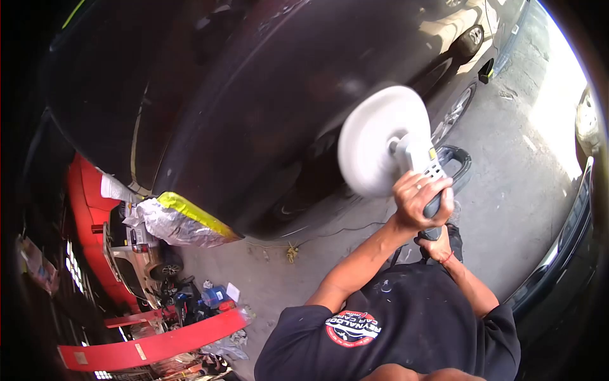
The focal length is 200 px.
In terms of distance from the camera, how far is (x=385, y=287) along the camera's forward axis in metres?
0.356

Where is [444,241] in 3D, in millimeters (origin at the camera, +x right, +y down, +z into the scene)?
(327, 112, 379)

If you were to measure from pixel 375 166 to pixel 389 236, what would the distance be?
5.27 inches

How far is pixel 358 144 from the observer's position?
1.078 ft

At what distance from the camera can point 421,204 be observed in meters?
0.239

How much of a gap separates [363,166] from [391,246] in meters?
0.157

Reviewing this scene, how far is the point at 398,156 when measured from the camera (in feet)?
1.036

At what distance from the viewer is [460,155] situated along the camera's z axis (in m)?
0.286

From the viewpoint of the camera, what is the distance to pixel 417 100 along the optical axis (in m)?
0.321

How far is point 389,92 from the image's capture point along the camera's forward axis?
29.0 cm

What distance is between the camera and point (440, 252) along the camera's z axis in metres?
0.373

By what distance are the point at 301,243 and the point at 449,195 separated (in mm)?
1525

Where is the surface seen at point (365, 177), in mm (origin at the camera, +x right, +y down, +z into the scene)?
(109, -33, 367)

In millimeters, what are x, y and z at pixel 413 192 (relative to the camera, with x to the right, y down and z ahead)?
(153, -4, 258)

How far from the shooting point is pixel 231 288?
2549 mm
